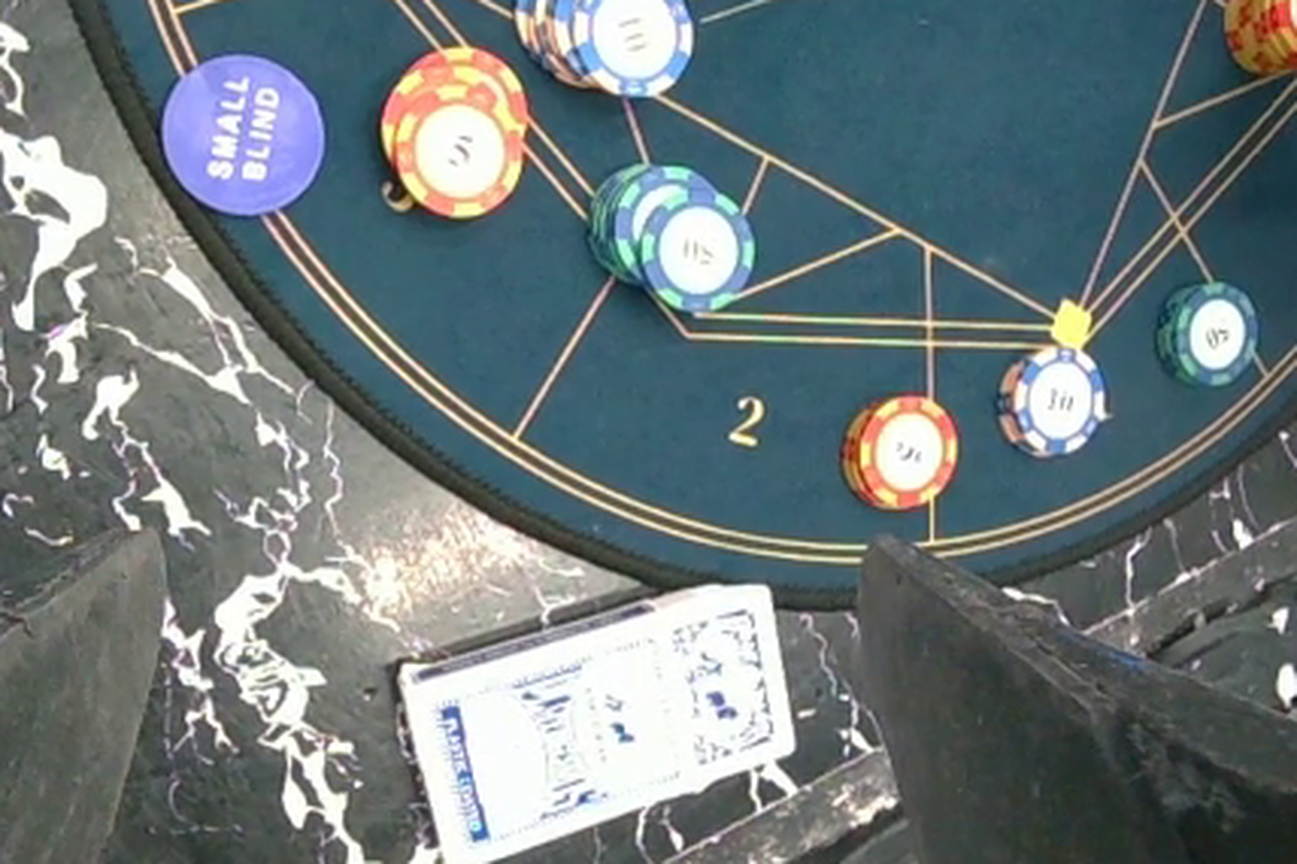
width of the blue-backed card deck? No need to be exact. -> 7 centimeters
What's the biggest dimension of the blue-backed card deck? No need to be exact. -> 13 centimeters
